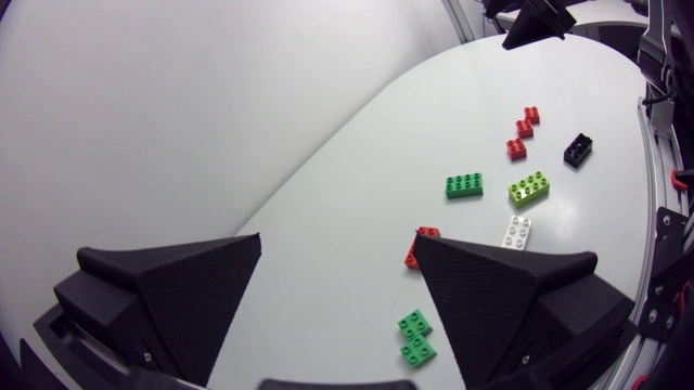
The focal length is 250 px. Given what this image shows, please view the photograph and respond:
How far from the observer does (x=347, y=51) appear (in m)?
0.82

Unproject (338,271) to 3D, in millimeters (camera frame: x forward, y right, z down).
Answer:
(401, 6, 163)

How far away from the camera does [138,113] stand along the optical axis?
0.50 metres

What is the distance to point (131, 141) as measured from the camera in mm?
507

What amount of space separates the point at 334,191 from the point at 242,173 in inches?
12.22

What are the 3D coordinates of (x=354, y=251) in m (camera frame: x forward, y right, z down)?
(0.416, 0.032, 0.132)

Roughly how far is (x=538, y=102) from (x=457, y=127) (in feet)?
0.69

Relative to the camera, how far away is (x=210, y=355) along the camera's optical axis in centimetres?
6.1

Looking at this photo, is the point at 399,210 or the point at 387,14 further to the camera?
the point at 387,14

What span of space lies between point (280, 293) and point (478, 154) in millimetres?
462

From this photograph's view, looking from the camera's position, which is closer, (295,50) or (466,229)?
(466,229)

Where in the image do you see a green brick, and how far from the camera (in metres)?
(465, 184), 0.351 metres

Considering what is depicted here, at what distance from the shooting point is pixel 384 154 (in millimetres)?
583

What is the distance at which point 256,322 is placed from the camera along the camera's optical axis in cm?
40.5

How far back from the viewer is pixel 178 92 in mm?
559

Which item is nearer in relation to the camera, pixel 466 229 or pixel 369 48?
pixel 466 229

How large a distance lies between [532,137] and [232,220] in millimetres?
815

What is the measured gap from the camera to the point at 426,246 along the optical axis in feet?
0.32
